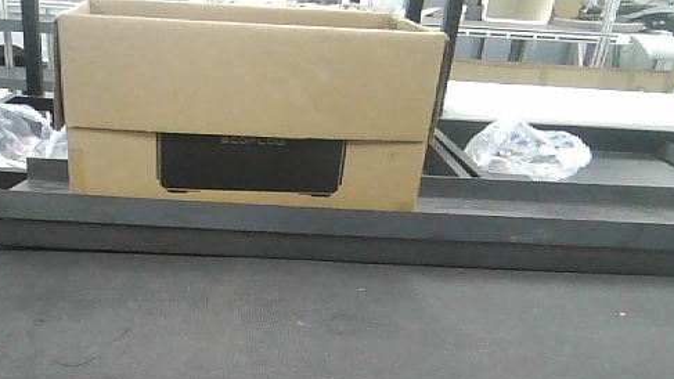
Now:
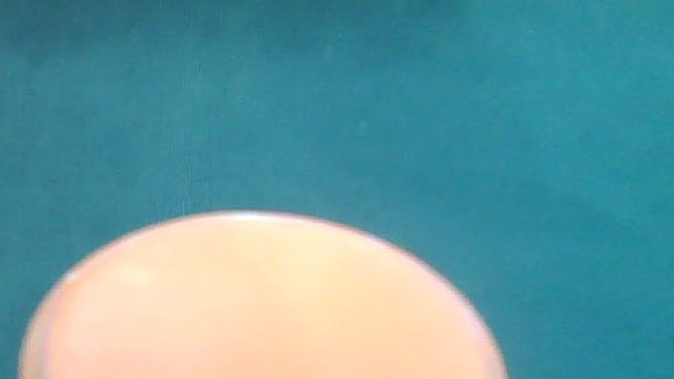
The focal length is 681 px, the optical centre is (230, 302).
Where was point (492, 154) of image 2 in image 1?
out of view
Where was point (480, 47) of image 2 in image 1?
[433, 324]
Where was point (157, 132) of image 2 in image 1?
out of view
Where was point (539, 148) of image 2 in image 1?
out of view
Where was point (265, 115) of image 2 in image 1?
[244, 369]
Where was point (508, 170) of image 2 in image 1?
out of view
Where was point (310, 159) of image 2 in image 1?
out of view
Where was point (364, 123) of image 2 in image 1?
out of view
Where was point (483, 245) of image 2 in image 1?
out of view
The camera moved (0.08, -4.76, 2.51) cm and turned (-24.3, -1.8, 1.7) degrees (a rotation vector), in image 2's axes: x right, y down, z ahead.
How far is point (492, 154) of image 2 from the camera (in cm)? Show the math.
In image 1: out of view, so can't triangulate
Depth ≈ 58.2 cm
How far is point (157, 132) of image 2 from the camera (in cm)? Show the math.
In image 1: out of view, so can't triangulate
Depth ≈ 59.8 cm
